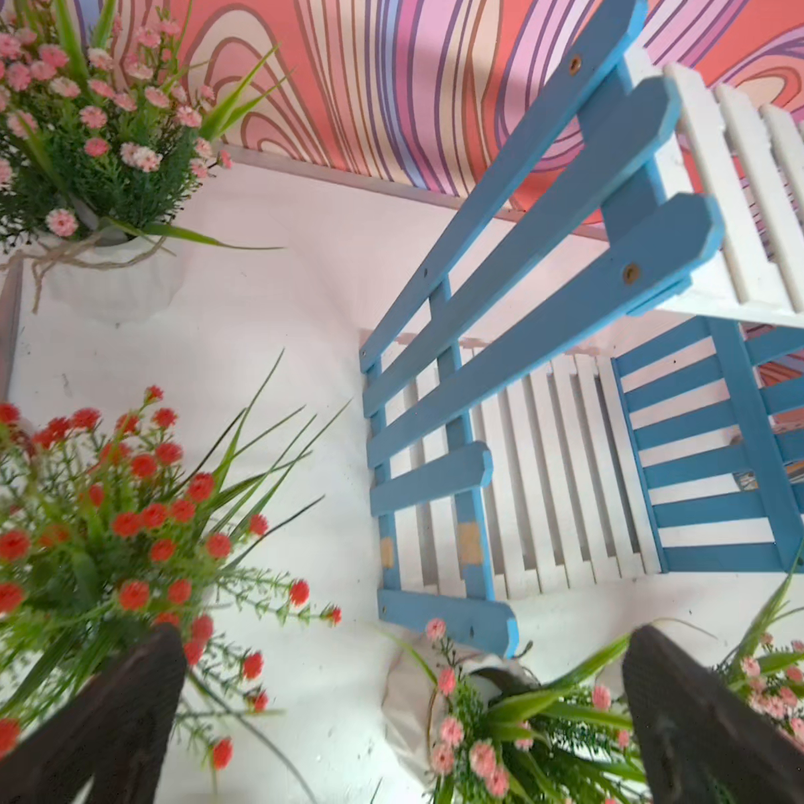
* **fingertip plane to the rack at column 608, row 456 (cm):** 31.9
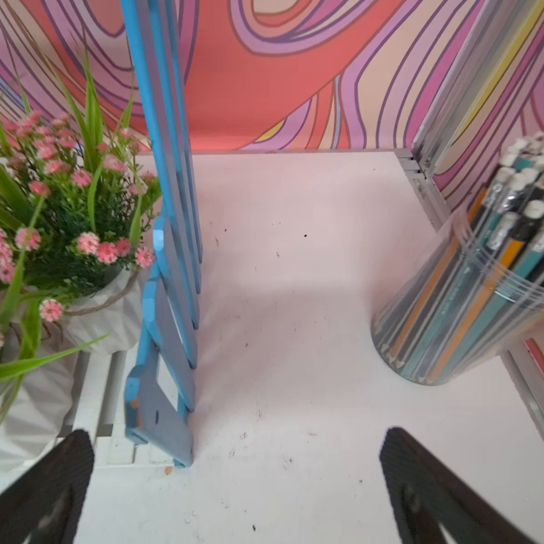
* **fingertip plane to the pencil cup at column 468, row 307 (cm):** 10.7
